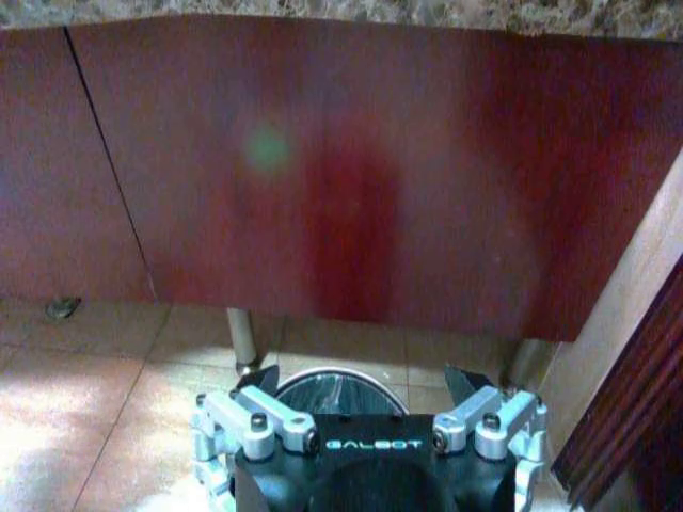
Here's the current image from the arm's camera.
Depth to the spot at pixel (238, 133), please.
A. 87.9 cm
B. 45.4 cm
B
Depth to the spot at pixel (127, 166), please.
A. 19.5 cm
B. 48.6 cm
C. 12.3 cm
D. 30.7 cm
B
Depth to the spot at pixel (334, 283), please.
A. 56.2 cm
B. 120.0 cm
A
